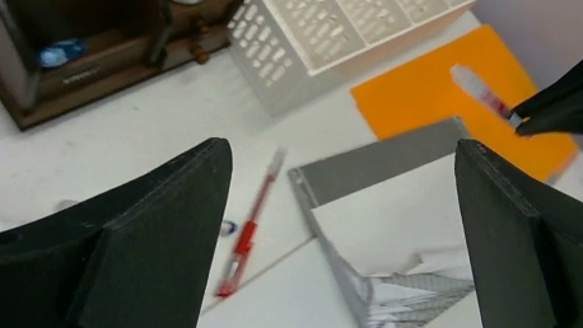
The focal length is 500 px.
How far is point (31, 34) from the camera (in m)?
0.357
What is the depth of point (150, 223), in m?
0.093
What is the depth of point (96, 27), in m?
0.410
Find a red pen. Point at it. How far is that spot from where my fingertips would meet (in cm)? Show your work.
Where the fingertips would meet: at (341, 147), depth ≈ 14.9 cm
Red pen: at (234, 270), depth ≈ 40.7 cm
Ahead = object depth - fingertip depth = 40.7 - 14.9 = 25.8 cm
Right of the fingertips ≈ -9.8 cm
Down from the fingertips ≈ 13.0 cm
Distance = sqrt(ahead^2 + right^2 + down^2) = sqrt(25.8^2 + (-9.8)^2 + 13.0^2) = 30.5 cm
